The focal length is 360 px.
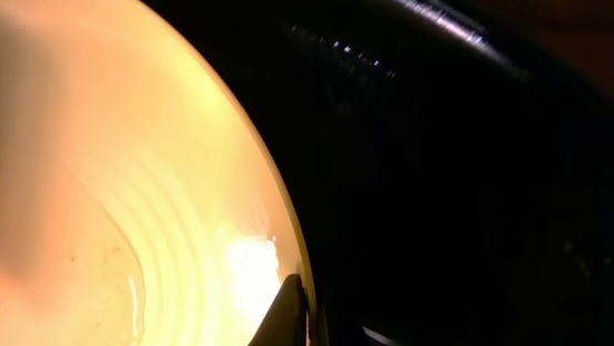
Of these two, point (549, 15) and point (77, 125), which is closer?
point (549, 15)

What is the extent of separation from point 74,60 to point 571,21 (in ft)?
0.45

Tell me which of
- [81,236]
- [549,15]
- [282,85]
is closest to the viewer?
[549,15]

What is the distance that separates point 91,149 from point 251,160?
58 millimetres

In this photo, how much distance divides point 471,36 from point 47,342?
17.1 centimetres

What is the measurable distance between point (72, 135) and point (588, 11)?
148mm

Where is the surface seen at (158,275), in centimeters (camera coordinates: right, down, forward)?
(-4.9, 3.3, 11.8)

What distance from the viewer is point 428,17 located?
88mm

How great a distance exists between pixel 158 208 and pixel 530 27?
0.11m

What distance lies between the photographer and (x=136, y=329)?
0.12 m

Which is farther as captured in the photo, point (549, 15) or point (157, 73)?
point (157, 73)

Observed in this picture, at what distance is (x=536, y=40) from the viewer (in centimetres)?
8.1

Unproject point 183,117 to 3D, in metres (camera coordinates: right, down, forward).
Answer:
(-0.038, -0.017, 0.111)

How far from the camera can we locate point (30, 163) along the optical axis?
0.13 metres

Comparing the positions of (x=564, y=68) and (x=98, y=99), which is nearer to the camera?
(x=564, y=68)

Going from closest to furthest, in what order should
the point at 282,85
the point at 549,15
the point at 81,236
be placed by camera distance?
the point at 549,15, the point at 282,85, the point at 81,236

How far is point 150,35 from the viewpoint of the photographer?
0.11m

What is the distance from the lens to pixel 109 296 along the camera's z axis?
0.12m

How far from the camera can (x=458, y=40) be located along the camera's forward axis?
87 mm

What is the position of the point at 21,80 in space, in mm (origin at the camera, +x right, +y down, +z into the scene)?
(-97, -31, 121)

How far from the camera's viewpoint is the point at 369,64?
9.4 centimetres

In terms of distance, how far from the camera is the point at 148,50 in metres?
0.11
